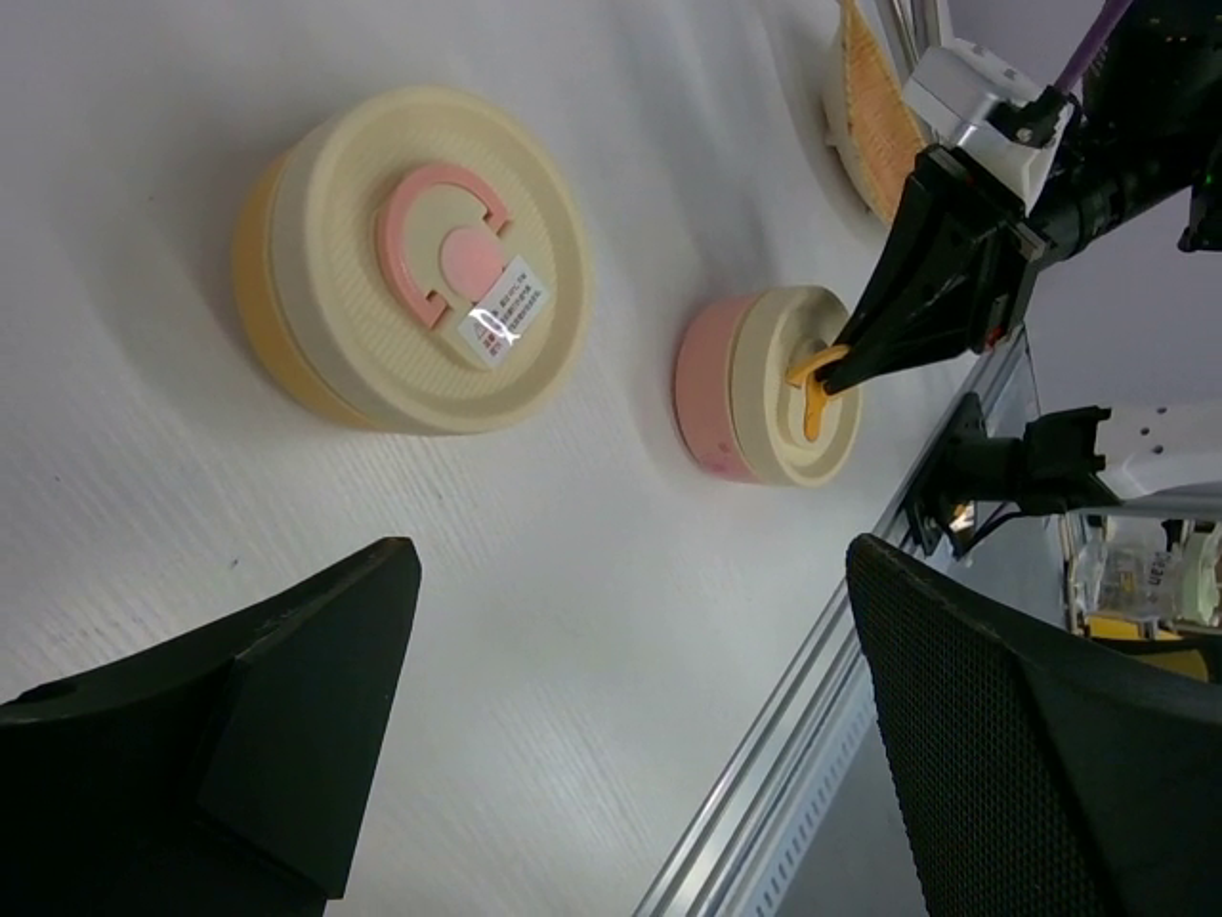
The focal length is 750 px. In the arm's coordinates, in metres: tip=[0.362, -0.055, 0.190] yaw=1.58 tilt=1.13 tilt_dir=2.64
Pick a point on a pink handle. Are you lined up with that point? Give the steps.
Pink handle: at (422, 304)
Where the gripper would land if it went straight down: (291, 527)
Error right in the image ≈ 0.016 m
Error up in the image ≈ 0.073 m
Image right, in the arm's axes = (cos(yaw), sin(yaw)) = (cos(1.58), sin(1.58)) = (-0.009, 1.000)
Image up, in the arm's axes = (-sin(yaw), cos(yaw)) = (-1.000, -0.009)
Move = error right * image right + error up * image up = 0.016 * (-0.009, 1.000) + 0.073 * (-1.000, -0.009) = (-0.073, 0.015) m
Goal = tip + move = (0.362, -0.055) + (-0.073, 0.015) = (0.289, -0.040) m
Distance to move = sqrt((-0.073)^2 + 0.015^2) = 0.075 m
Lined up (within 0.02 m)? 0.075 >= 0.02, so no
